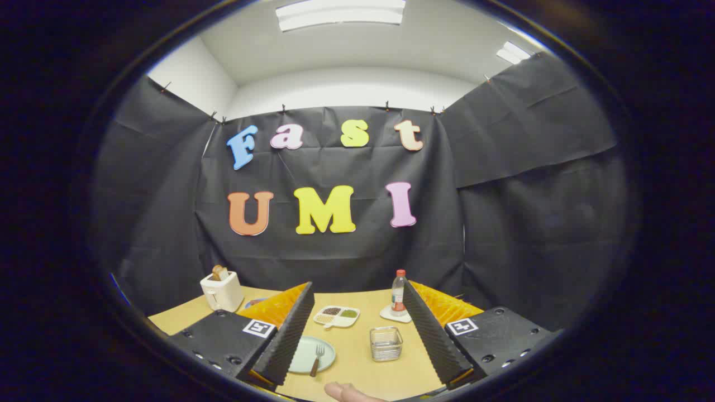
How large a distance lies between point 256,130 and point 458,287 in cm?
187.2

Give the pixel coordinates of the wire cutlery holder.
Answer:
(385,343)

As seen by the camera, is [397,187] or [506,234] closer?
[506,234]

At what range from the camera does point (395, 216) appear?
1.077 meters

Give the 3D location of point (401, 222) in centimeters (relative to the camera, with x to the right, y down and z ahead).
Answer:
(23.6, 11.8, 107.5)

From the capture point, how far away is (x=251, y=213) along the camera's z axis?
935mm

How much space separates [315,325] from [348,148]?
112.2 cm

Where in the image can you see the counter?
(357,369)

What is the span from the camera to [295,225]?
994 mm

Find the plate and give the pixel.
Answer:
[305,357]

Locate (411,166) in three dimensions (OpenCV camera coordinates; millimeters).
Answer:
(323, -300, 1136)

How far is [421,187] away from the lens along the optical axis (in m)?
1.109

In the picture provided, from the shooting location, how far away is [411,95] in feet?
4.171

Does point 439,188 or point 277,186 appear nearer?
point 277,186

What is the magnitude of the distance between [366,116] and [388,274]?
49.28 inches

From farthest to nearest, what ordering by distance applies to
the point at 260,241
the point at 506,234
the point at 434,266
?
the point at 434,266, the point at 260,241, the point at 506,234

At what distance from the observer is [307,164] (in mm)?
1056

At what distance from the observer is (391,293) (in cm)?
78.8

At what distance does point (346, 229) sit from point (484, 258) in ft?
2.840

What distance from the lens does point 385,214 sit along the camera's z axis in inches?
42.33
